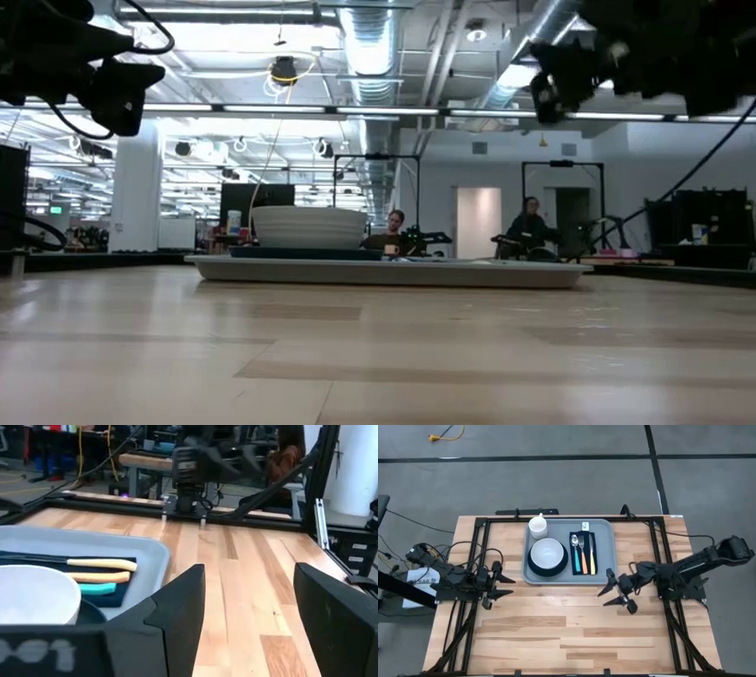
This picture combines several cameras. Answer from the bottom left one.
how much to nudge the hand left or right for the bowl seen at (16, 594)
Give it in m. Left: 0.231 meters.
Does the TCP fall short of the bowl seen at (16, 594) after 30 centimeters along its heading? No.
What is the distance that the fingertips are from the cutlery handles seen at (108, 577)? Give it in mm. About 362 millimeters.
